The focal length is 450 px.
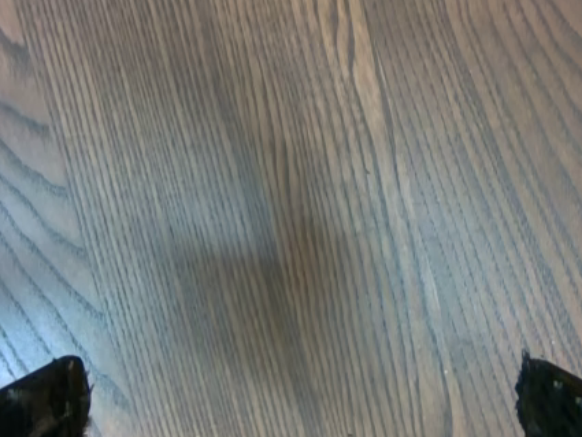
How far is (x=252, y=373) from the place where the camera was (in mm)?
227

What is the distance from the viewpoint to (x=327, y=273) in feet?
0.74

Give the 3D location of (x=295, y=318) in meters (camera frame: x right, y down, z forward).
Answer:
(0.002, 0.051, 0.227)

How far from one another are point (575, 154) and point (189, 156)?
0.657 feet

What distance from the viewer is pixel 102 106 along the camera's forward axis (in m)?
0.22

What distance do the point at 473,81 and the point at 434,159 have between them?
0.04 metres

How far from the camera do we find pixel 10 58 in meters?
0.22

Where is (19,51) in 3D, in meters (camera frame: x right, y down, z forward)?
(-0.131, -0.081, 0.219)

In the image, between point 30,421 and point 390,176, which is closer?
point 30,421

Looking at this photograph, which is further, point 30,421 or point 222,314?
point 222,314

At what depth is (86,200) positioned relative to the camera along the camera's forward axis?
0.22 metres

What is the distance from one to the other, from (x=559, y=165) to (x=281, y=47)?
0.514 ft

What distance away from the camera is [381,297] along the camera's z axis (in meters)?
0.23

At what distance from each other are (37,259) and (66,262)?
1.4cm

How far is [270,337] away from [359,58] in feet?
0.49

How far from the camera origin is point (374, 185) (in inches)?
8.90

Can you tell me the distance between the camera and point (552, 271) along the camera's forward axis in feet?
0.75

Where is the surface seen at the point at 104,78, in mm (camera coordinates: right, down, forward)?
(-90, -68, 220)

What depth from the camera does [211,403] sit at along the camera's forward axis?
0.23 m

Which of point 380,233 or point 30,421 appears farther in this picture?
point 380,233

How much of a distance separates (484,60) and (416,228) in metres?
0.09
